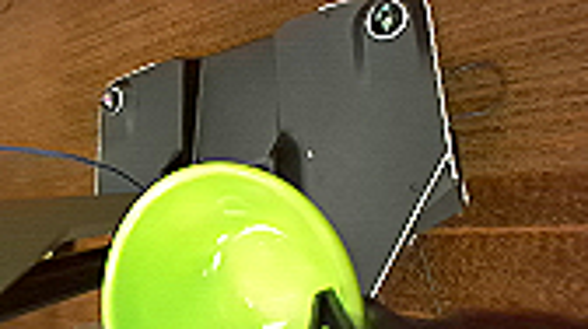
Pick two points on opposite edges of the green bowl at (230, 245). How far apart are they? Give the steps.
True size ≈ 10.1 cm
Edges: (113, 245), (341, 245)
Size in pixels = 341 − 113 = 228 px
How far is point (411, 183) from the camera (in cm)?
39.2
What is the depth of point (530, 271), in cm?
58.0
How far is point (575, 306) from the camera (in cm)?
53.9
